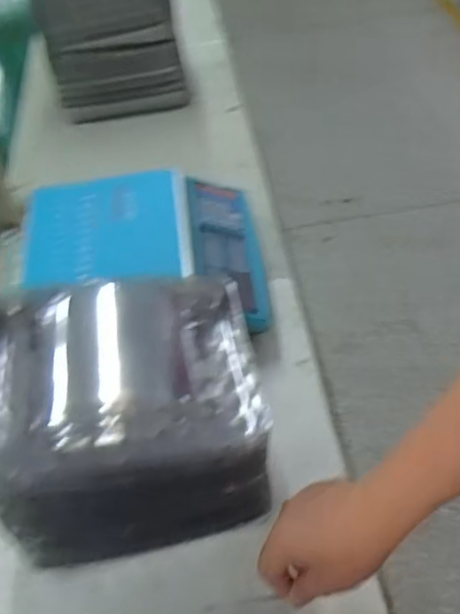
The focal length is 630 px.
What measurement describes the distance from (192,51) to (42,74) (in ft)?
1.146

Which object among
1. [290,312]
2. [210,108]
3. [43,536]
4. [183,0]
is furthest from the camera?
[183,0]

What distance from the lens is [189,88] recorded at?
48.08 inches

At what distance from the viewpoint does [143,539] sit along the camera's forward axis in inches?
23.57

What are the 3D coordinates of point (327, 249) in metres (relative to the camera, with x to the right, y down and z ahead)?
(0.298, -0.175, 1.897)

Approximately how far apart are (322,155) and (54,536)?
1799mm

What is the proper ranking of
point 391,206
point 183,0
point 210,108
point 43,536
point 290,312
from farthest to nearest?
point 391,206, point 183,0, point 210,108, point 290,312, point 43,536

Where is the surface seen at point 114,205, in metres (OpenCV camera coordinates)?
(-0.156, -0.137, 0.850)

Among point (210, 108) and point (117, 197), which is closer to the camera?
point (117, 197)

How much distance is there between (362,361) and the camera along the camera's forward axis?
5.376 ft

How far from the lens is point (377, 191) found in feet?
6.763

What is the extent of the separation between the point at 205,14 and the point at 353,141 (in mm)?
902

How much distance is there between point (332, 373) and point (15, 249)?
0.929 metres

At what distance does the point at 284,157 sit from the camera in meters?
2.111

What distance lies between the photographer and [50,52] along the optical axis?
3.675ft

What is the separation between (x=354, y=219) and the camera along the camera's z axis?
2001 millimetres

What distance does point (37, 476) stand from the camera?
0.499m

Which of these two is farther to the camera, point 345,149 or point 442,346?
point 345,149

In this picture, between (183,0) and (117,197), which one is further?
(183,0)

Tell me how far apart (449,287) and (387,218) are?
0.332 m

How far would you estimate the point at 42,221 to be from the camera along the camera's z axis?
869mm

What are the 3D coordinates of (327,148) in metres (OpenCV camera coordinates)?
(0.342, -0.554, 2.172)

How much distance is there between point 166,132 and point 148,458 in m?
0.844
